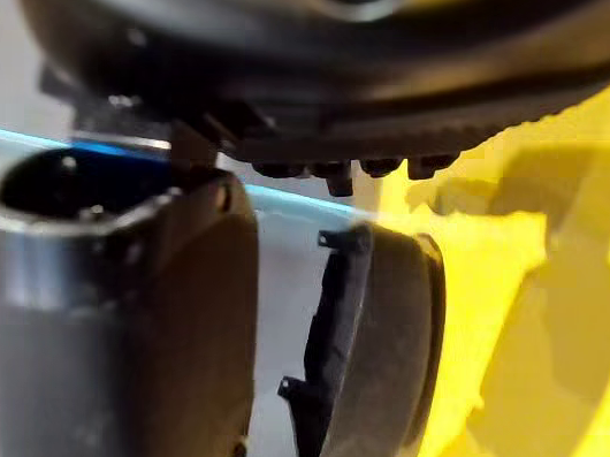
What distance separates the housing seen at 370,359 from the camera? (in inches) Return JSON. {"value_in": 6.1}
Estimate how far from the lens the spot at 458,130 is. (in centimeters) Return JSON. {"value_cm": 6.5}
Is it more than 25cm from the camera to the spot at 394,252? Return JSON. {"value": false}
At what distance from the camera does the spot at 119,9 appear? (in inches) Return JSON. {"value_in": 1.8}
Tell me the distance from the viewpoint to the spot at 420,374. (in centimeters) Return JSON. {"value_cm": 15.4}
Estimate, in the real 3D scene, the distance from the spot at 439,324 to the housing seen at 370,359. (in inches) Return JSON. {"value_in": 1.5}
